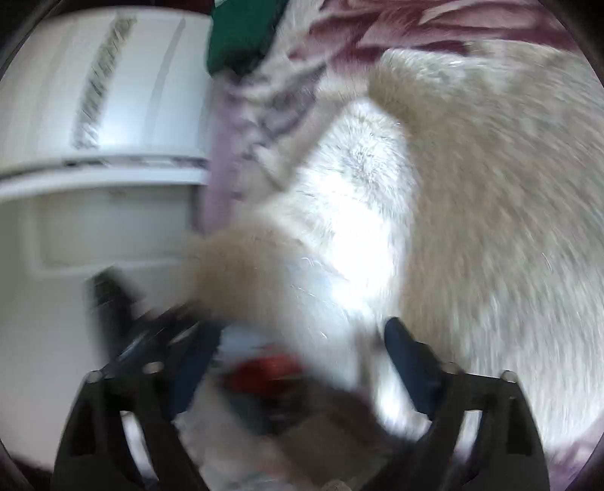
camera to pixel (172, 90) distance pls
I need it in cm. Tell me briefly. Pixel (172, 90) lies at roughly 85.5 centimeters from the camera.
